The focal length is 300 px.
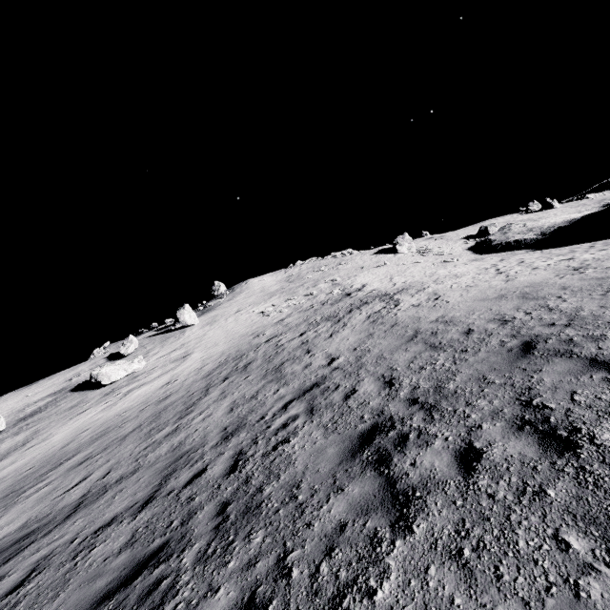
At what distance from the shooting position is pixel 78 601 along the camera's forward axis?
446cm

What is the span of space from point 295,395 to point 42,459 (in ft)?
42.5

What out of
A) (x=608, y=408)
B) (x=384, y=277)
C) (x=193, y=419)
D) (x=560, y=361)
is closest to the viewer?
(x=608, y=408)

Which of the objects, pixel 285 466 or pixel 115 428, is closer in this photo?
pixel 285 466

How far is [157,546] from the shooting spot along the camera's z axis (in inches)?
198

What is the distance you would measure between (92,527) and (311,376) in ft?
22.2

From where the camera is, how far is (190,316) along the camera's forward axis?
33656 mm

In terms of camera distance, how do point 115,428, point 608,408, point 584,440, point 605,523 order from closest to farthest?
point 605,523, point 584,440, point 608,408, point 115,428

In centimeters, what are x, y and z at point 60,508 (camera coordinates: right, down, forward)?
(-691, 575, 862)

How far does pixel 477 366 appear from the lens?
674 cm

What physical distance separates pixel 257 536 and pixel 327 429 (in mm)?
2744

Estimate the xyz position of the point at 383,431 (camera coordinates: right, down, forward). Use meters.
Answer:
(1.46, 2.34, 5.65)

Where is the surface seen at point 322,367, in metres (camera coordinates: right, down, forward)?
(0.65, 2.30, 11.26)

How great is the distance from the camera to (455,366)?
23.8 ft

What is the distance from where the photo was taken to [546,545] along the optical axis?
2635 millimetres

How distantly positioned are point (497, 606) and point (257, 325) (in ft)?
82.9

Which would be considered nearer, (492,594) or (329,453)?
(492,594)

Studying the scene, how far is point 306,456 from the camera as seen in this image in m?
5.93

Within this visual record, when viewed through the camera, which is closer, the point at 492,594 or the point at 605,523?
the point at 492,594

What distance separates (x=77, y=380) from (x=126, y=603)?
28.8 meters

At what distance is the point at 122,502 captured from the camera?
724 centimetres

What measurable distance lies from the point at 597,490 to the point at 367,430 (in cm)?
347

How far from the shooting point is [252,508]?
4957 millimetres
